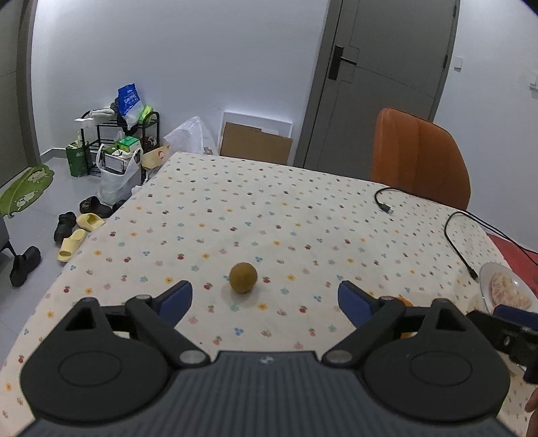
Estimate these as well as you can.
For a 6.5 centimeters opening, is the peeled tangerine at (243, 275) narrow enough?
yes

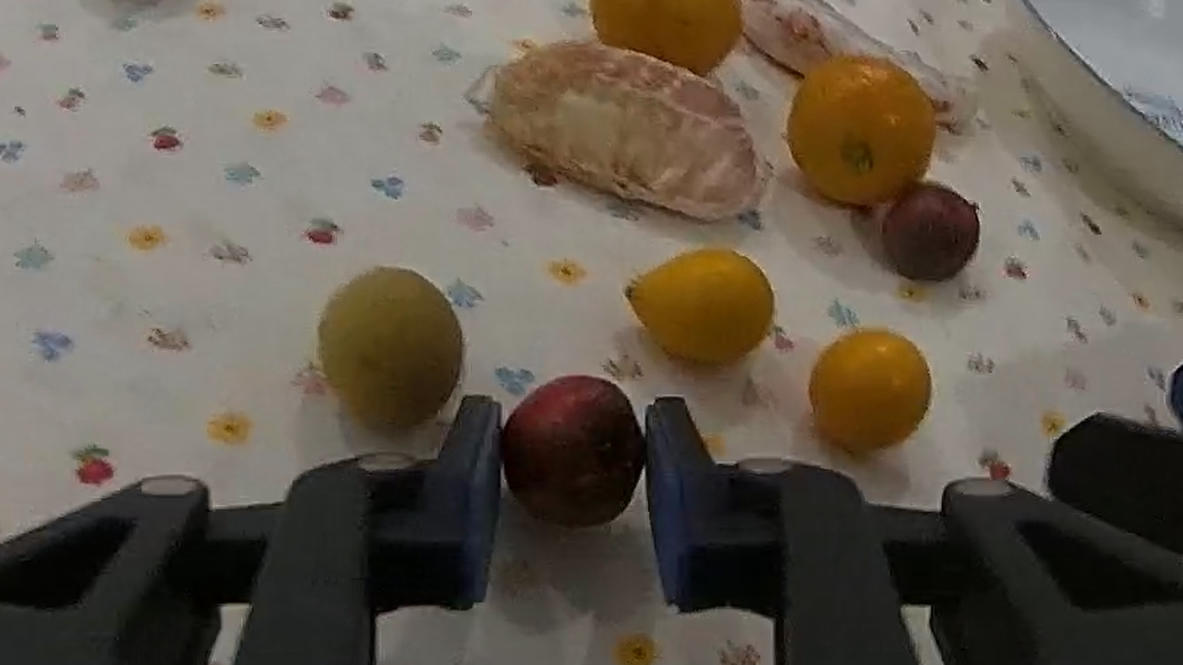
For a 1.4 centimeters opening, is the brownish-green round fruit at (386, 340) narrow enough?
no

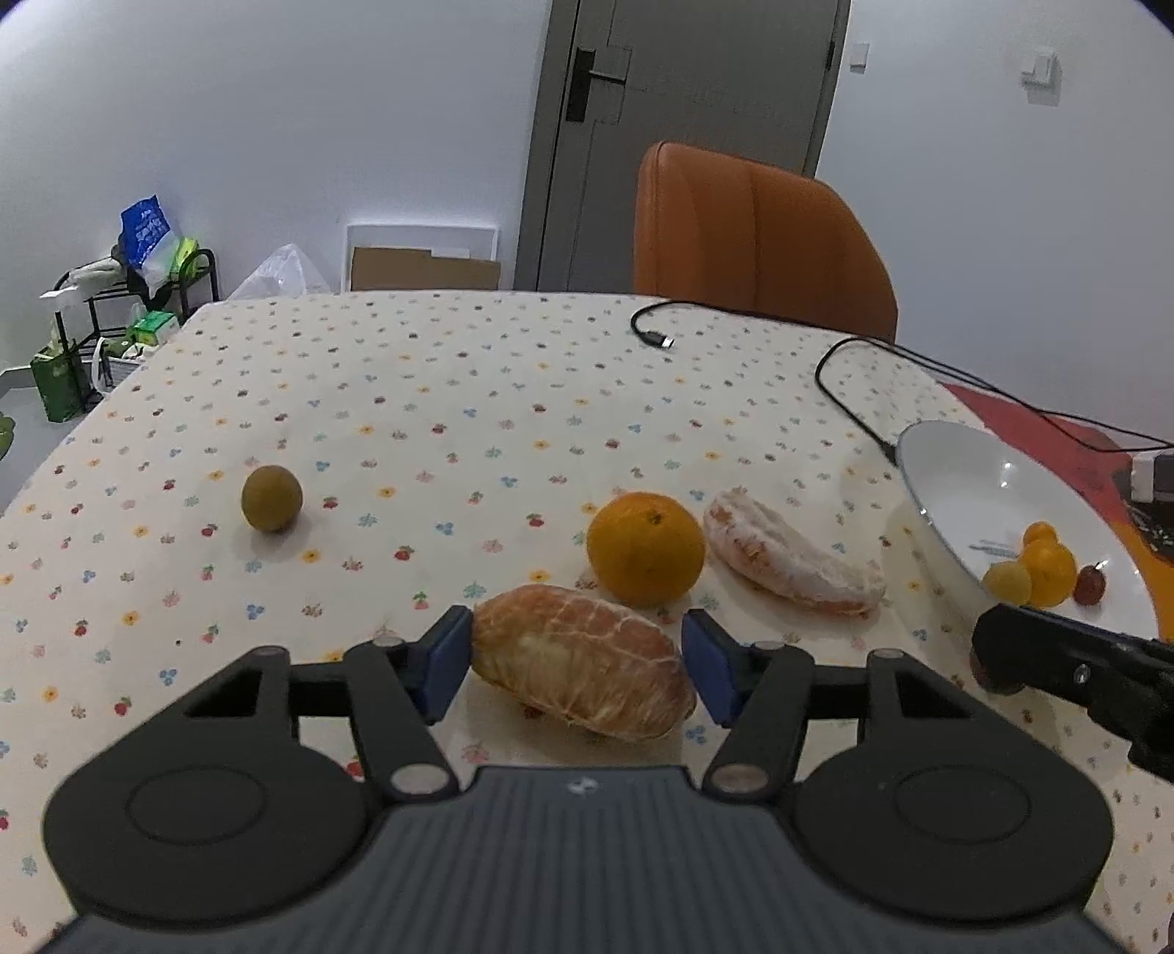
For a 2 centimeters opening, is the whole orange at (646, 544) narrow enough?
no

